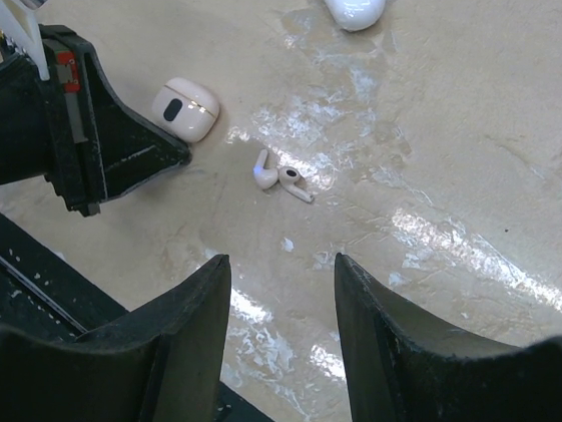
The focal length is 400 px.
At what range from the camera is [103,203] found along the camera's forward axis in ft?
1.101

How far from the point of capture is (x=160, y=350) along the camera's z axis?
0.221 ft

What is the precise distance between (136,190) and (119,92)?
0.096 metres

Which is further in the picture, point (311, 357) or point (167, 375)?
point (311, 357)

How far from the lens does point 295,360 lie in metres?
0.266

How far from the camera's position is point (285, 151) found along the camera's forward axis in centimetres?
29.8

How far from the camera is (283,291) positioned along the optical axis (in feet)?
0.911

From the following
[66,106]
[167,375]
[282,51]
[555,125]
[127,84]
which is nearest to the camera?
[167,375]

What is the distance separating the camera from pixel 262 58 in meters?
0.319

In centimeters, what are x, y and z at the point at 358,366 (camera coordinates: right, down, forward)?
(1.9, 3.9, 9.9)

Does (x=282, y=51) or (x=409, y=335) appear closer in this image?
(x=409, y=335)

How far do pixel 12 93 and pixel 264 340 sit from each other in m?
0.211

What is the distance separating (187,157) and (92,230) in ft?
0.348

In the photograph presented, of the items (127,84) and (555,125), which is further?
(127,84)

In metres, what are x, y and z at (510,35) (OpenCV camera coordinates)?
(0.158, -0.121, 0.268)

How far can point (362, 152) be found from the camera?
28.1 centimetres

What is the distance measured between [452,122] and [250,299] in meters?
0.186

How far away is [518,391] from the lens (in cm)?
3.7

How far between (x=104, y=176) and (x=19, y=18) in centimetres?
9.7

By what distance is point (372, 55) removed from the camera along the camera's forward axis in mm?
293

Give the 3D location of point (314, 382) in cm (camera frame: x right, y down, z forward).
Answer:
(2.2, 11.4, 26.0)

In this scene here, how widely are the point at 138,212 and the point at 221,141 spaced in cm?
9.0

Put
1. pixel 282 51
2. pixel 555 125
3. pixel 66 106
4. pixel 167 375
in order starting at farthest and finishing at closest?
pixel 282 51
pixel 555 125
pixel 66 106
pixel 167 375
